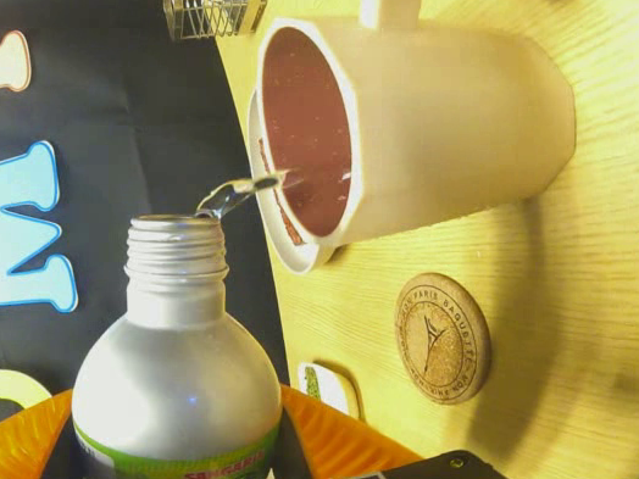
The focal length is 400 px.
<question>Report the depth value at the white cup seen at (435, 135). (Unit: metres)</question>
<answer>Estimated at 0.107 m.</answer>
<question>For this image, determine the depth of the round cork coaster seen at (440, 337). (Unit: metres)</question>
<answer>I'd say 0.240 m.</answer>
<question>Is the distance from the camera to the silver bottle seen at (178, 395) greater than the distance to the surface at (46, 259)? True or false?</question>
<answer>false</answer>
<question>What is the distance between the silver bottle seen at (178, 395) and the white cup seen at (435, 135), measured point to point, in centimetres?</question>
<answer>They're about 10.4 cm apart.</answer>
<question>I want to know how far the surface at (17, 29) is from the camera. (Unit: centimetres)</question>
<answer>About 50.9 cm from the camera.</answer>
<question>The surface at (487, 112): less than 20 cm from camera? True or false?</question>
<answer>true</answer>
